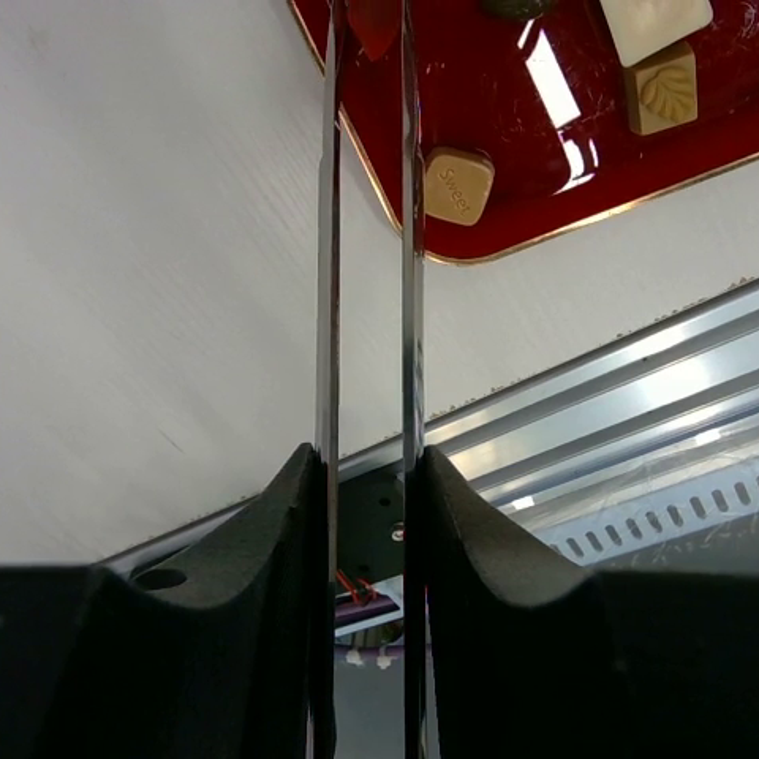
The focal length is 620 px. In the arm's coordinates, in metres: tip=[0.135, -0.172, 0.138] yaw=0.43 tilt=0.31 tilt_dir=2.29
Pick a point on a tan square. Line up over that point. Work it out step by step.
Tan square: at (460, 177)
Where the gripper would land: (399, 257)
Gap right in the image ~ 0.022 m
Gap up in the image ~ 0.037 m
Image right, in the arm's axes = (cos(yaw), sin(yaw)) = (cos(0.43), sin(0.43)) = (0.909, 0.417)
Image up, in the arm's axes = (-sin(yaw), cos(yaw)) = (-0.417, 0.909)
Move = gap right * image right + gap up * image up = 0.022 * (0.909, 0.417) + 0.037 * (-0.417, 0.909) = (0.005, 0.043) m
Target = tip + move = (0.135, -0.172) + (0.005, 0.043) = (0.140, -0.129) m
Length of the move = sqrt(0.005**2 + 0.043**2) = 0.043 m
Lined up before moving (within 0.02 m)? 0.043 >= 0.02, so no
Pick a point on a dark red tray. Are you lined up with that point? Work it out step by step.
Dark red tray: at (579, 173)
Where the gripper would land: (399, 257)
Gap right in the image ~ 0.066 m
Gap up in the image ~ 0.038 m
Image right, in the arm's axes = (cos(yaw), sin(yaw)) = (cos(0.43), sin(0.43)) = (0.909, 0.417)
Image up, in the arm's axes = (-sin(yaw), cos(yaw)) = (-0.417, 0.909)
Move = gap right * image right + gap up * image up = 0.066 * (0.909, 0.417) + 0.038 * (-0.417, 0.909) = (0.044, 0.062) m
Target = tip + move = (0.135, -0.172) + (0.044, 0.062) = (0.179, -0.110) m
Length of the move = sqrt(0.044**2 + 0.062**2) = 0.076 m
Lined up (within 0.02 m)? 0.076 >= 0.02, so no
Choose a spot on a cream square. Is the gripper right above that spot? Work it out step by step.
Cream square: at (645, 27)
Where the gripper would land: (399, 257)
Gap right in the image ~ 0.074 m
Gap up in the image ~ 0.086 m
Image right, in the arm's axes = (cos(yaw), sin(yaw)) = (cos(0.43), sin(0.43)) = (0.909, 0.417)
Image up, in the arm's axes = (-sin(yaw), cos(yaw)) = (-0.417, 0.909)
Move = gap right * image right + gap up * image up = 0.074 * (0.909, 0.417) + 0.086 * (-0.417, 0.909) = (0.031, 0.109) m
Target = tip + move = (0.135, -0.172) + (0.031, 0.109) = (0.166, -0.063) m
Length of the move = sqrt(0.031**2 + 0.109**2) = 0.113 m
Lined up (within 0.02 m)? 0.113 >= 0.02, so no
